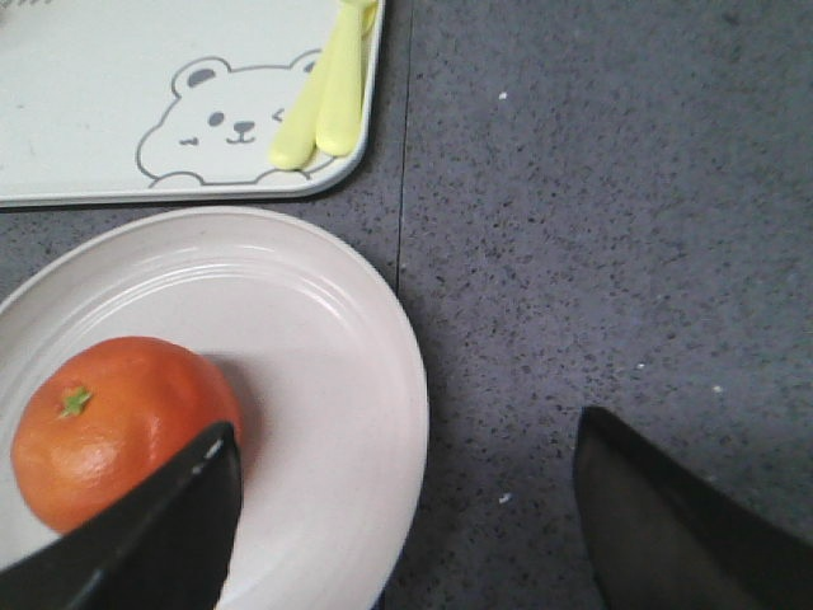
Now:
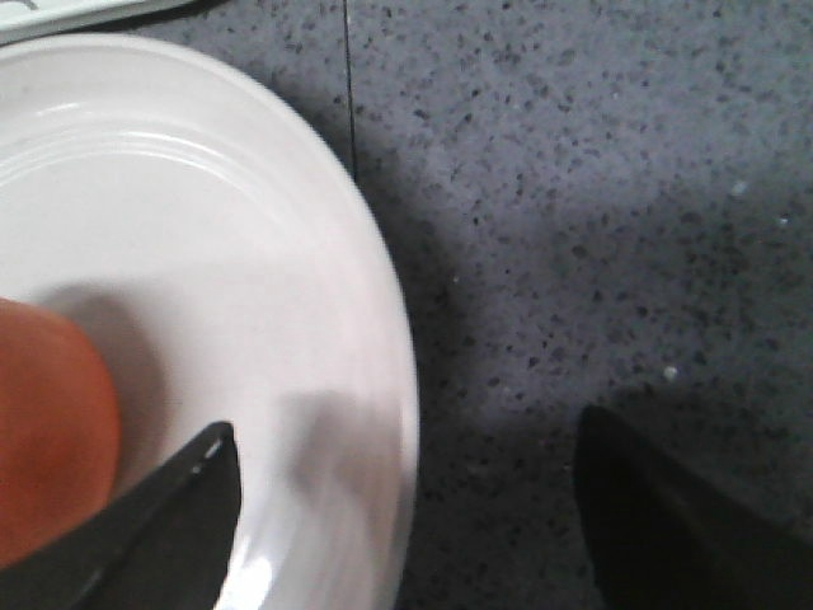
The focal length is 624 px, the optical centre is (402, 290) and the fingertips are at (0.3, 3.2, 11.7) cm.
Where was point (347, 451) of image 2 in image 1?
[375, 471]
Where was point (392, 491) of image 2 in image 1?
[403, 497]
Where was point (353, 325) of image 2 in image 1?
[389, 394]
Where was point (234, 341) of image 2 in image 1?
[311, 397]
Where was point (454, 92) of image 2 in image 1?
[461, 268]
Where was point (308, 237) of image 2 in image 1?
[367, 339]
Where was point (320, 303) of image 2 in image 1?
[369, 380]
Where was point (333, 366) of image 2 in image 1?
[372, 420]
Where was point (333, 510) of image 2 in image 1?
[363, 508]
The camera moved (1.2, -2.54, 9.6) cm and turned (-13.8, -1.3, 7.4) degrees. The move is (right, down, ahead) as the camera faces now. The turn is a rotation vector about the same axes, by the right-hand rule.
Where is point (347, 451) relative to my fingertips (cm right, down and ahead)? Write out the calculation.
Match in image 1: (375, 471)
Lens distortion: small
Without the rotation = (375, 471) rotated by (13.8, 1.3, -7.4) degrees = (403, 317)
Disparity in y = 317 − 451 = -134 px
Pixels from centre = 317 − 290 = 27 px
Depth = (focal length × move down − pixels from centre × move ahead) ÷ disparity = (624 × (-2.54) − 27 × 9.6) ÷ (-134) = (-1584.96 − 259.2) ÷ (-134) = -1844.16 ÷ (-134) = 13.8 cm
Right of the camera = (x − centre x) × depth ÷ focal length = (347 − 402) × 13.8 ÷ 624 = -1.2 cm
Down from the camera = (y − centre y) × depth ÷ focal length = (451 − 290) × 13.8 ÷ 624 = 3.6 cm
Offset = (right, down, depth) − fingertips = (-1.2, 3.6, 13.8) − (0.3, 3.2, 11.7) = (-1.5, 0.4, 2.1) cm
Would the fingertips close on that exact spot? no
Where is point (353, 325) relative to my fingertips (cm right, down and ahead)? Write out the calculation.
Match in image 1: (389, 394)
Lens distortion: small
Without the rotation = (389, 394) rotated by (13.8, 1.3, -7.4) degrees = (407, 243)
Disparity in y = 243 − 325 = -82 px
Pixels from centre = 243 − 290 = -47 px
Depth = (focal length × move down − pixels from centre × move ahead) ÷ disparity = (624 × (-2.54) − (-47) × 9.6) ÷ (-82) = (-1584.96 − (-451.2)) ÷ (-82) = -1133.76 ÷ (-82) = 13.8 cm
Right of the camera = (x − centre x) × depth ÷ focal length = (353 − 402) × 13.8 ÷ 624 = -1.1 cm
Down from the camera = (y − centre y) × depth ÷ focal length = (325 − 290) × 13.8 ÷ 624 = 0.8 cm
Offset = (right, down, depth) − fingertips = (-1.1, 0.8, 13.8) − (0.3, 3.2, 11.7) = (-1.4, -2.4, 2.1) cm
Would the fingertips close on that exact spot? no
